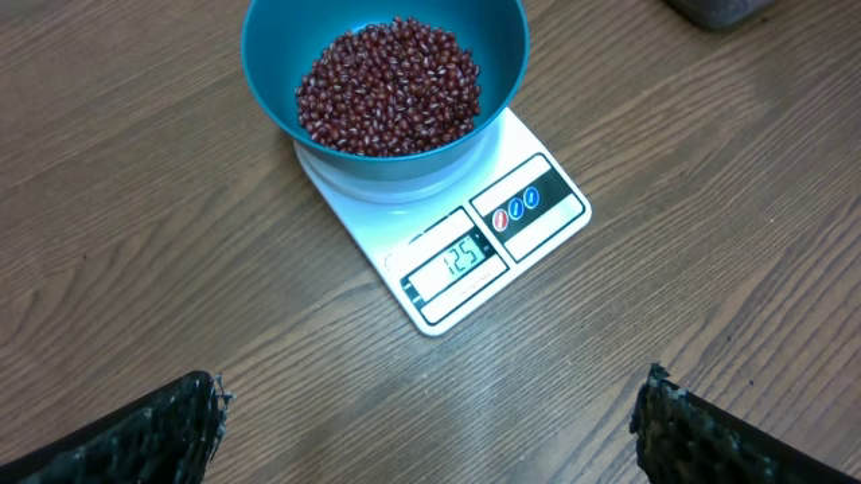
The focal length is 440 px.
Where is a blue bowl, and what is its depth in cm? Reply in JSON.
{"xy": [293, 27], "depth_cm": 28.9}
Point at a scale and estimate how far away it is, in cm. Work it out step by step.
Position in the image: (452, 229)
Edge pixels: (359, 246), (525, 128)
Size in pixels = √((525 − 359)² + (246 − 128)²) = 204 px
Physical size ≈ 15.0 cm
Depth = focal length × physical size / size in pixels = 440 × 15.0 / 204 = 32.4 cm
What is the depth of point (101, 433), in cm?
6.5
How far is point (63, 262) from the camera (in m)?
0.312
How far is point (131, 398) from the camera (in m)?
0.283
